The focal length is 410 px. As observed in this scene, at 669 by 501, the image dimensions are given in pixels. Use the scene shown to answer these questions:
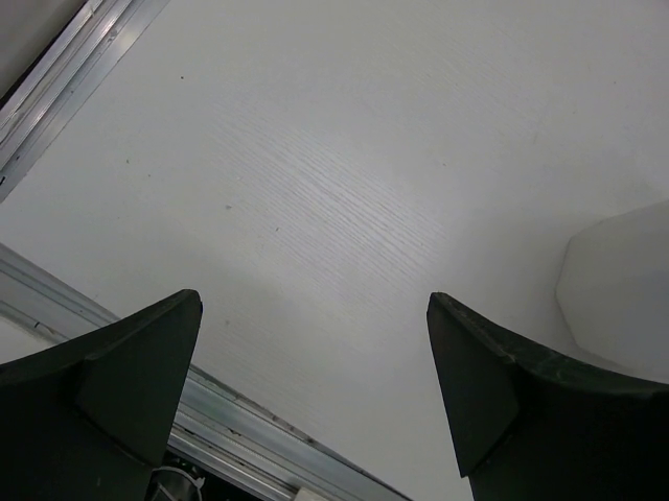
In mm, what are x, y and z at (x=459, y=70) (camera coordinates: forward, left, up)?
(421, -137, 190)

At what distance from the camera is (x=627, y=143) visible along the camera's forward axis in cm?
45.3

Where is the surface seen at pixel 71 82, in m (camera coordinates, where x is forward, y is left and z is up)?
(0.357, 0.225, 0.151)

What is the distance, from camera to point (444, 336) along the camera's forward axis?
0.421 ft

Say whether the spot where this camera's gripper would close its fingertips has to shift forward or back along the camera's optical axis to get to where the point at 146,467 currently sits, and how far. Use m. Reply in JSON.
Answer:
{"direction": "back", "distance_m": 0.040}

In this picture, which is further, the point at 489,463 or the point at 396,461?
the point at 396,461

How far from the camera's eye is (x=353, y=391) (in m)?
0.38

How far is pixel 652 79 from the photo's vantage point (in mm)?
463

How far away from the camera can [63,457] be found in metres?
0.07

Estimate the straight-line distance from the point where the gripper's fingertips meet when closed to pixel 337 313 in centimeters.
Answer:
23.9

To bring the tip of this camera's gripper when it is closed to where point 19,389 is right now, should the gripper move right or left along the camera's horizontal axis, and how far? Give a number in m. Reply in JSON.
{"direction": "left", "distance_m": 0.044}

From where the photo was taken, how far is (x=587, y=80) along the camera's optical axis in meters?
0.45

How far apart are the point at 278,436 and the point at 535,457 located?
1.095 feet

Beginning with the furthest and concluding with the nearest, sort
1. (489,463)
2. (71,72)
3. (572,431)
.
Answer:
(71,72) > (489,463) > (572,431)

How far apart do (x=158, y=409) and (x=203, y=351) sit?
0.843ft

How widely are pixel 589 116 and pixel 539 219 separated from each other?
133 mm

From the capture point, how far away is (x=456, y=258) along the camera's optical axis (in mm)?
409

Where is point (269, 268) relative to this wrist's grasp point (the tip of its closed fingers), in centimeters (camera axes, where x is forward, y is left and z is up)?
(22.7, 4.7, 0.4)

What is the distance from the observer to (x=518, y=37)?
0.44 metres

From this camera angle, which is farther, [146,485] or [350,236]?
[350,236]

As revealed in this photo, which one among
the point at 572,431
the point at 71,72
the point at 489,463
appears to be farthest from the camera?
the point at 71,72

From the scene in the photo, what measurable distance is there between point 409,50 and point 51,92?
1.099 feet

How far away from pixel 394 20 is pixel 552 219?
26.3 centimetres

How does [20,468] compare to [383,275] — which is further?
[383,275]

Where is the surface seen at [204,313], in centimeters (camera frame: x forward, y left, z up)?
(36.4, 10.8, -5.3)

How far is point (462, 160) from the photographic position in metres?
0.42

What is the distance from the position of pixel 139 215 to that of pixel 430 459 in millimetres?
354
